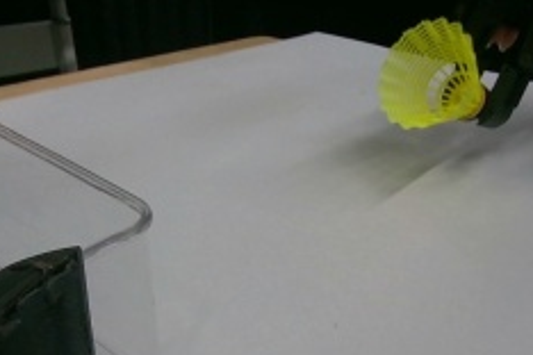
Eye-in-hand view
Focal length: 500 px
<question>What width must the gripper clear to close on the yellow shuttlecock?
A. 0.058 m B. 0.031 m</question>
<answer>A.</answer>
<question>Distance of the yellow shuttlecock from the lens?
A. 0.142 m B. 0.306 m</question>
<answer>B.</answer>
